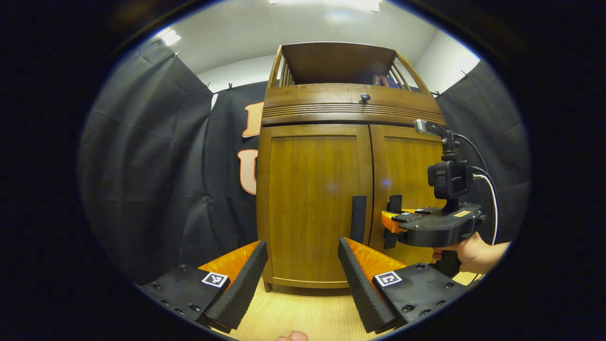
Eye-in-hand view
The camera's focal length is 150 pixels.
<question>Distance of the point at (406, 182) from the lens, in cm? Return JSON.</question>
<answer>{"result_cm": 32.2}</answer>
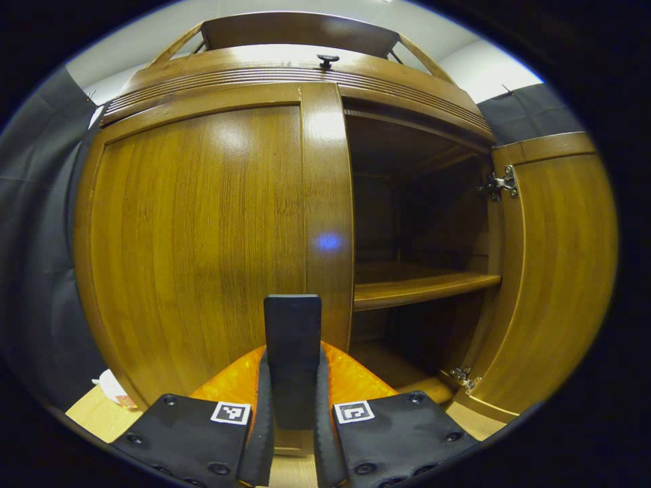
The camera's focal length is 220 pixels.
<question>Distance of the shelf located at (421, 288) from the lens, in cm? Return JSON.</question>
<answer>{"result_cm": 24.3}</answer>
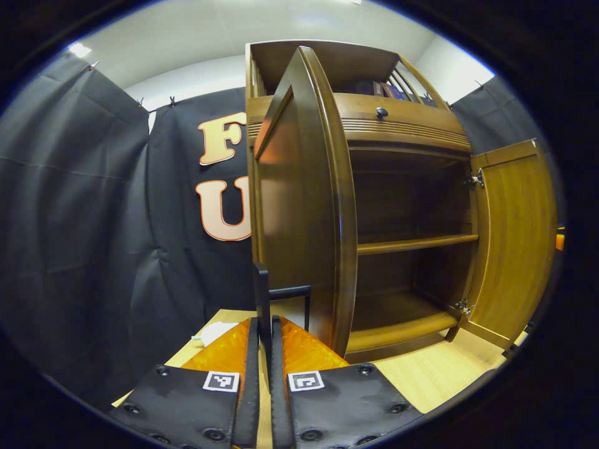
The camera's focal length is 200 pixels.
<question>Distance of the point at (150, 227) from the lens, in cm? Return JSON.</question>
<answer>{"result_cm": 81.9}</answer>
